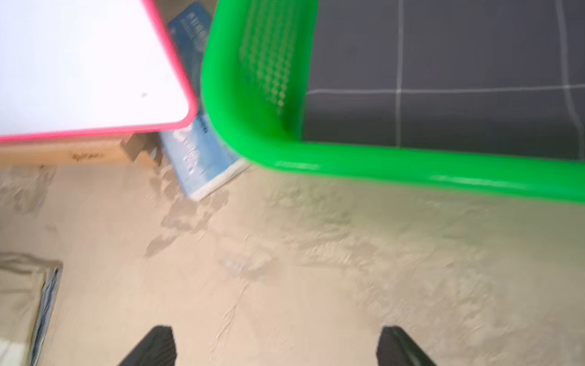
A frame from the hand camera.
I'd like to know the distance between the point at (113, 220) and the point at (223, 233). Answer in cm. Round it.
12 centimeters.
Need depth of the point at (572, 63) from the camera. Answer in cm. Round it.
21 centimeters.
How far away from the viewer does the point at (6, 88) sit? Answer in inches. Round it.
9 inches.
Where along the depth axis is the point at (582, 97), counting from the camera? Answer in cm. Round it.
20 centimeters.
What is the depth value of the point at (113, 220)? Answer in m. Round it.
0.30 meters.
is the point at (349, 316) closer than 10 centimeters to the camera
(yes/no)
No.
